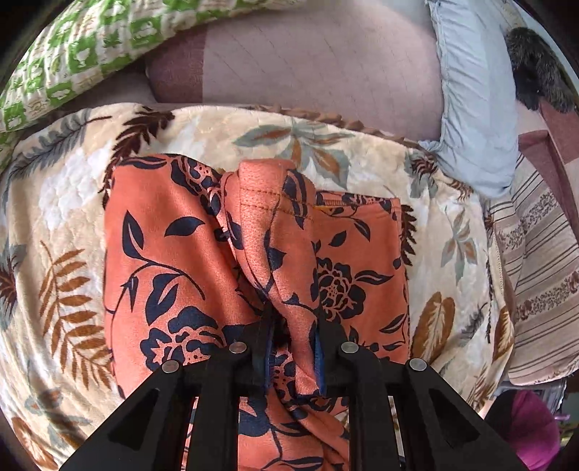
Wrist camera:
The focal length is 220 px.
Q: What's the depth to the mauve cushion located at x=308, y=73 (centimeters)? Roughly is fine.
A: 26 cm
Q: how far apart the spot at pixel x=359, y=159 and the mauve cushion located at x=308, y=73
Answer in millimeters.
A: 153 mm
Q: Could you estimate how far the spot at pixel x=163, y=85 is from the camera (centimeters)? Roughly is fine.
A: 23 cm
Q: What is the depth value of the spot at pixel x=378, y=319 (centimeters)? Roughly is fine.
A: 21 cm
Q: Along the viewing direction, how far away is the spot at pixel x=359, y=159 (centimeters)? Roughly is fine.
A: 29 cm
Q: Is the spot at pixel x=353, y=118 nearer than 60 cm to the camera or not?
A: yep
